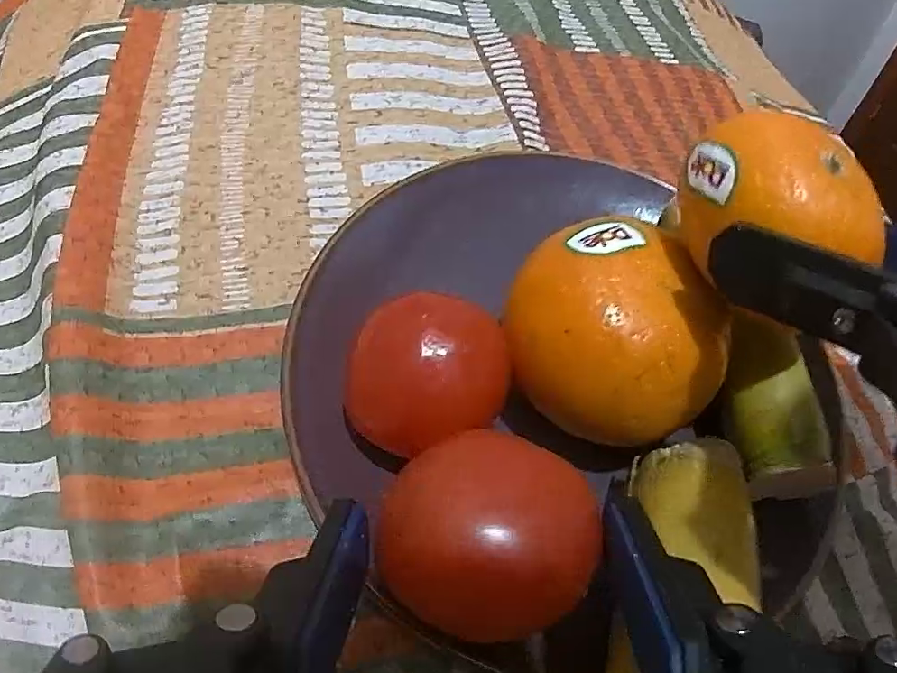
to get centred horizontally in the frame, the sticker @ (605, 238) needs to go left.
Horizontal move in the image needed to bring the sticker @ (605, 238) to the dark round plate @ (459, 226): left.
The vertical direction in the picture that takes the sticker @ (605, 238) to the tomato @ (489, 531) is down.
